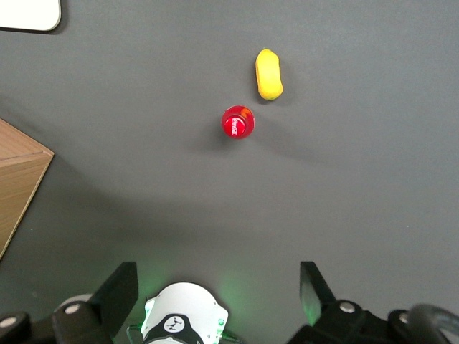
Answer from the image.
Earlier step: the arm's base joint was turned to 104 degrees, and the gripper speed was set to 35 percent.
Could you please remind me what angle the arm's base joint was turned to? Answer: The base joint was turned to 104 degrees.
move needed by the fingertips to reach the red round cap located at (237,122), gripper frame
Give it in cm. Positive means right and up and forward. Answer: 1.5, 9.0, 20.6
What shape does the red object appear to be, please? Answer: Round
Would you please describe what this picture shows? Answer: A gripper's dark fingers and a white rounded device are at the bottom edge of a view of a grey surface, with a small red round object, a yellow elongated object, part of a wooden item on the left and a white corner at the top left.
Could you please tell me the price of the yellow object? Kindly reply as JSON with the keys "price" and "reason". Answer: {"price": null, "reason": "The photo does not show what the object costs."}
